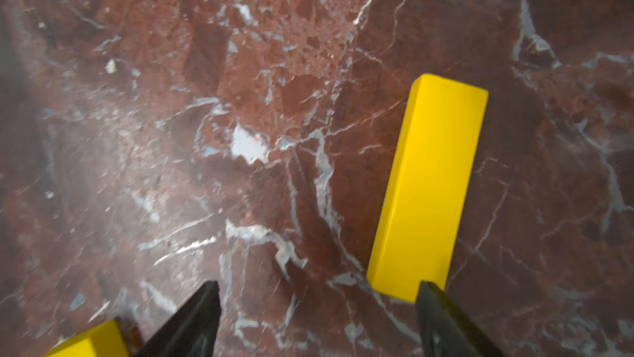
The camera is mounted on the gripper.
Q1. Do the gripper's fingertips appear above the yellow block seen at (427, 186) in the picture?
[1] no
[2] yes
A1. 1

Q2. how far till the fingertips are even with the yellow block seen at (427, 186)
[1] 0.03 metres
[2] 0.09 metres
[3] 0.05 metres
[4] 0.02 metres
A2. 1

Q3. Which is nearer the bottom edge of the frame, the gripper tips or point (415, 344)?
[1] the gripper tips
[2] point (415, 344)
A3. 2

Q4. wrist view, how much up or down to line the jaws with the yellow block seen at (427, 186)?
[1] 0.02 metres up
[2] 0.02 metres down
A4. 1

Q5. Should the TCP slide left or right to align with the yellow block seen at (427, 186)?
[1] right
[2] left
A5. 1

